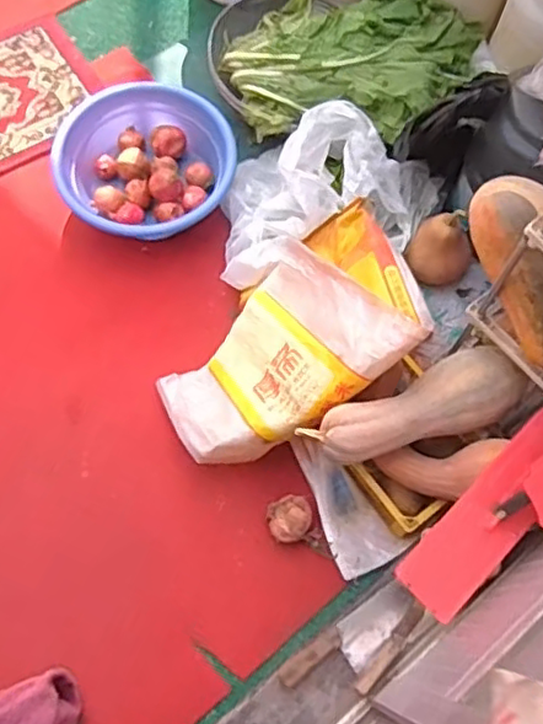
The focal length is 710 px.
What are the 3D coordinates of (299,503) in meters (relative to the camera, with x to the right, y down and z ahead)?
(0.055, 0.275, 1.402)

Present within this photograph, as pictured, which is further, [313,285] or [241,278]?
[241,278]

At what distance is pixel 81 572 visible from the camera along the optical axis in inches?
58.19

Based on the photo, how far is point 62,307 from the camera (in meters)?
1.626

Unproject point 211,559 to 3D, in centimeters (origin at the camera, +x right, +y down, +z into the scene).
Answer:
(-11.8, 39.4, 144.2)

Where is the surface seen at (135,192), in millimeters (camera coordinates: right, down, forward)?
(-320, -402, 1679)

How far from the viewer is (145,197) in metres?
1.673

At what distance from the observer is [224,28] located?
1.853 metres

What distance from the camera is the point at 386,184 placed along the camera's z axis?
1557 millimetres

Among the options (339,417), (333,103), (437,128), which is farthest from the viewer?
(333,103)

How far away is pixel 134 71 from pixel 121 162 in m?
0.395

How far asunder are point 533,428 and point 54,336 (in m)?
1.023

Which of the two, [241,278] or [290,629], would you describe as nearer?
[290,629]

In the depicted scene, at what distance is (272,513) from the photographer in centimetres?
141.4

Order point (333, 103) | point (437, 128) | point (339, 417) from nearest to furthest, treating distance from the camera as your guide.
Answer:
1. point (339, 417)
2. point (437, 128)
3. point (333, 103)

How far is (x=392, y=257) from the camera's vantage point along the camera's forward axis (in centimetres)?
131.3

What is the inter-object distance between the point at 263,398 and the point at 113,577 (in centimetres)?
48.3

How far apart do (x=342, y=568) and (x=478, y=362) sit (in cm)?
47.6

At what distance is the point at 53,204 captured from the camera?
172.5 cm

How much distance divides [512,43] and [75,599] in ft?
5.012

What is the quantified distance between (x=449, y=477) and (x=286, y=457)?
34.0 cm

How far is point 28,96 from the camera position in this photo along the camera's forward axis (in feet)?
6.175
